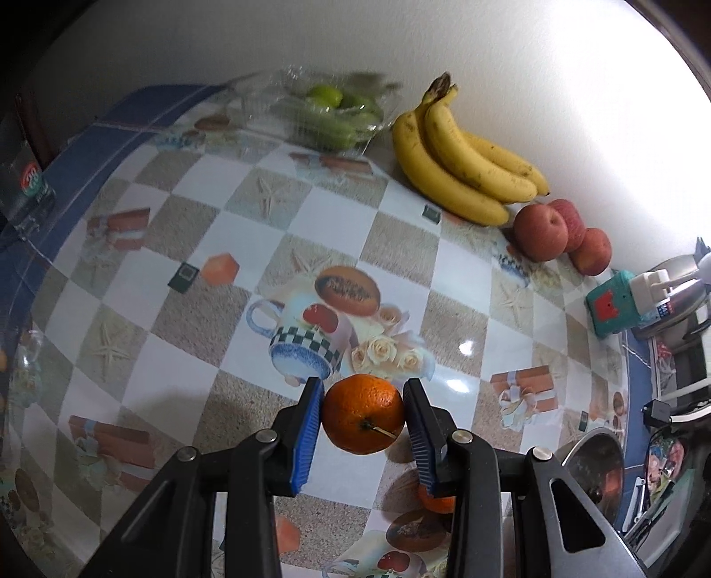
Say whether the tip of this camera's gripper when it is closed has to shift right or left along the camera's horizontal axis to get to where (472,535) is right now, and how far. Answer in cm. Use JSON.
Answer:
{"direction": "right", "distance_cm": 2.3}

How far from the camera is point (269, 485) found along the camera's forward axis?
0.06 meters

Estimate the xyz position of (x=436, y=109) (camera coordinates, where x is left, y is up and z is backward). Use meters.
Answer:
(-0.082, 0.220, -0.227)

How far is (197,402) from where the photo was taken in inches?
6.16

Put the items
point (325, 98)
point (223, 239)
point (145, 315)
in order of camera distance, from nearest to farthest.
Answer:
1. point (145, 315)
2. point (223, 239)
3. point (325, 98)

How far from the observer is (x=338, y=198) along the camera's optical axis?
0.804ft

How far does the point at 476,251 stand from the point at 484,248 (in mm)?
15

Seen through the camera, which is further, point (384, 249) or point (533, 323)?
point (533, 323)

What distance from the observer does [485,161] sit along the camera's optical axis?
9.37 inches

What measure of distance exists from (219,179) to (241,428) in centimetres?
22.6

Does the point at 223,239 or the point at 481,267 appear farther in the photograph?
the point at 481,267

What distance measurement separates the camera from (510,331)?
24.3cm

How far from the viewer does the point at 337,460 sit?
6.60 inches

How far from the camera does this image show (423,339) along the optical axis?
0.22m

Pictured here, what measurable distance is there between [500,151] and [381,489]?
0.37 m

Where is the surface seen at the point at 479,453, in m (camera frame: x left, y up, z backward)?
(-0.034, -0.040, -0.065)

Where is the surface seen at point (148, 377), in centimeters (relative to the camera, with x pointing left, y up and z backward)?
(15.4, -4.7, -15.0)

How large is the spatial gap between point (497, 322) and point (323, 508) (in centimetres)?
22.2

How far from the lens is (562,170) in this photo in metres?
0.29

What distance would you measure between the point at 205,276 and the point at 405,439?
0.20 m

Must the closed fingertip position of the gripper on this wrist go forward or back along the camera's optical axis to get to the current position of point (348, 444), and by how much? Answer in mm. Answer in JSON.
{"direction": "back", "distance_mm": 27}

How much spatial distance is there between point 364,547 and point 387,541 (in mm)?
18

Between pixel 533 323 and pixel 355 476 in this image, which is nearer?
pixel 355 476

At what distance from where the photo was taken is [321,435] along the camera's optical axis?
17.1 cm

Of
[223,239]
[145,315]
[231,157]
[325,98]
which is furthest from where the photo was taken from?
[325,98]

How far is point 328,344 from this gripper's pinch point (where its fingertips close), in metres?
0.07

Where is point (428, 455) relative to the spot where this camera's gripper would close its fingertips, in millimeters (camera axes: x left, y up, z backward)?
(-20, -7, 60)
